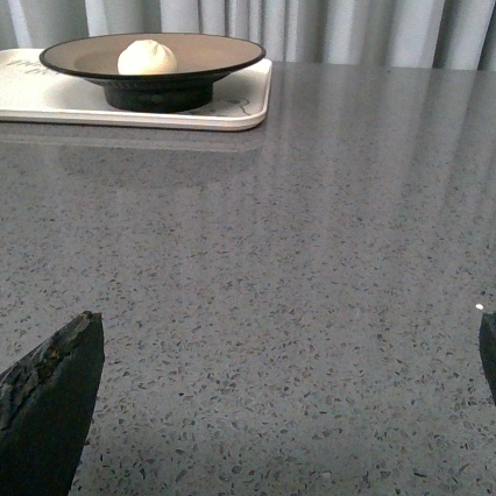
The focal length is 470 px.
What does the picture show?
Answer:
A speckled grey tabletop with a pale bun-like item on a dark-rimmed footed dish, which sits on a white tray in front of a light curtain, with dark gripper fingers at the photo's edges.
In gripper-forward terms, how far away is the off-white bun at (147, 57) from the tips? Answer in m.
Answer:
Still 0.377 metres.
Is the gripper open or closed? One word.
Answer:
Open
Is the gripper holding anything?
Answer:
No, nothing is between its fingers.
For the next grasp on the off-white bun at (147, 57), shift left or shift right?
Answer:
Hmm, left.
